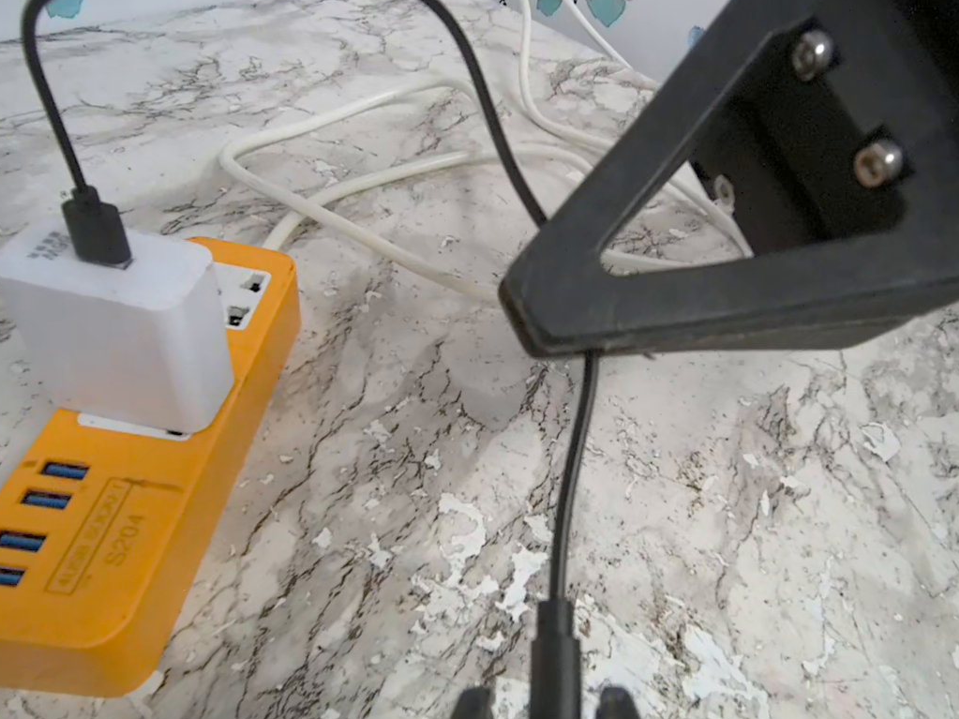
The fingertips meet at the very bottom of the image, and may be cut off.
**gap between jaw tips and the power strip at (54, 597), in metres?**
0.142 metres.

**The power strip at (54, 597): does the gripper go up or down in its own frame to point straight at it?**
Down.

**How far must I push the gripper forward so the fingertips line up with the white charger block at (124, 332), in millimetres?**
96 millimetres.

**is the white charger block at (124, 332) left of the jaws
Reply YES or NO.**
YES.

